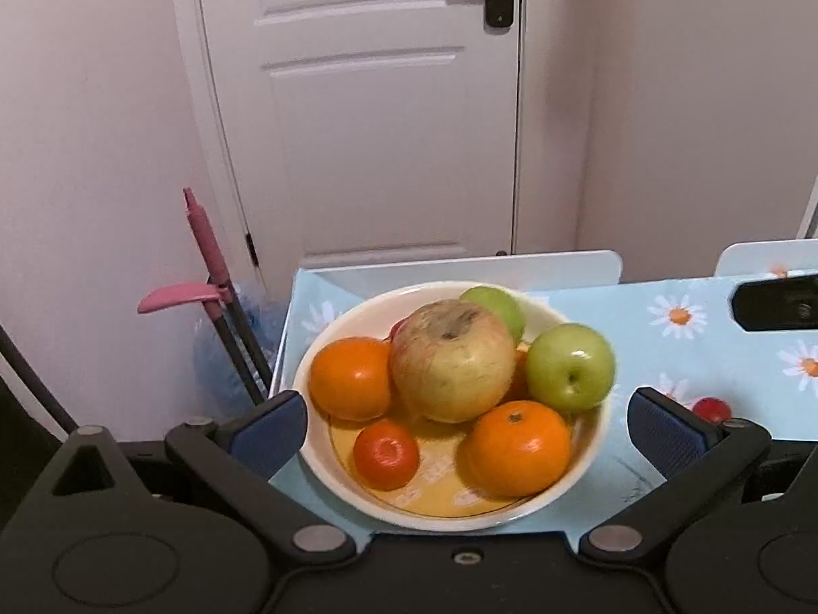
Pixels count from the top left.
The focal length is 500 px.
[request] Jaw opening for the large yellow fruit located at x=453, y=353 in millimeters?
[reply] approx. 69 mm
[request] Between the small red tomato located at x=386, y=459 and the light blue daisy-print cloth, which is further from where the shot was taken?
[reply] the light blue daisy-print cloth
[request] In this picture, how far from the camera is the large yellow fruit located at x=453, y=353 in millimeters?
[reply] approx. 262 mm
